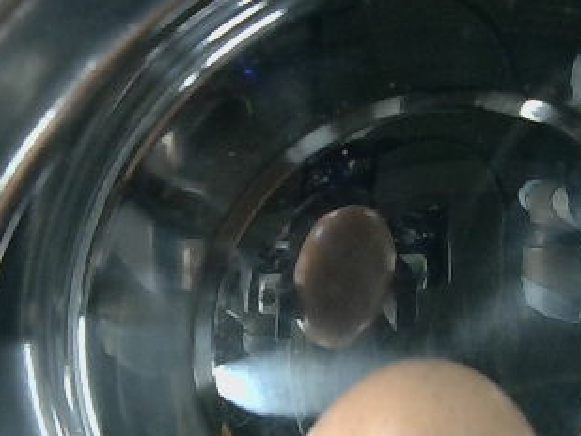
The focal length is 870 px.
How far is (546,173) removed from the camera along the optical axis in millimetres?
238

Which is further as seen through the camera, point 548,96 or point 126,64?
point 548,96

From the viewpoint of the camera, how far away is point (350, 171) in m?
0.245

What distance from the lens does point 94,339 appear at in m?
0.230

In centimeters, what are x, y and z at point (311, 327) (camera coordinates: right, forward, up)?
(0.6, 25.3, -3.2)

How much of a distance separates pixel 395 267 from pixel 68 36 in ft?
0.446

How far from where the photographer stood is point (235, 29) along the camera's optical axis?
20.2 cm

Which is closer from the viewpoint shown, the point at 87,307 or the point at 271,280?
the point at 87,307

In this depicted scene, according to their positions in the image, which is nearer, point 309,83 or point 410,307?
point 309,83

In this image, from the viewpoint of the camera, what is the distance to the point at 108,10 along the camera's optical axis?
140 millimetres

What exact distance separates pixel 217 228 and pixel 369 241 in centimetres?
4.4

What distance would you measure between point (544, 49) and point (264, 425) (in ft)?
0.424

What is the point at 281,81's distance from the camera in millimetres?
226

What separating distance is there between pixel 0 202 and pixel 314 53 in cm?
10.0

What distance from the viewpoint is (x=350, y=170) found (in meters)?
0.245

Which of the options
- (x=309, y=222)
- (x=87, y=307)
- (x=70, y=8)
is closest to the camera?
(x=70, y=8)

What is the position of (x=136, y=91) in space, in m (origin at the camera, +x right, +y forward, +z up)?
(-0.033, 0.193, 0.027)

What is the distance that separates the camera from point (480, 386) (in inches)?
6.04

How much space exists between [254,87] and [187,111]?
0.020 meters

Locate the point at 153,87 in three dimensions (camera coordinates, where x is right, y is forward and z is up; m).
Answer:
(-0.031, 0.199, 0.029)

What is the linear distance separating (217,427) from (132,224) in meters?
0.065

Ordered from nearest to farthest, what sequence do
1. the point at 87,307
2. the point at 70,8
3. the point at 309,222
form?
1. the point at 70,8
2. the point at 87,307
3. the point at 309,222

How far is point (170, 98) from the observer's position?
208 mm
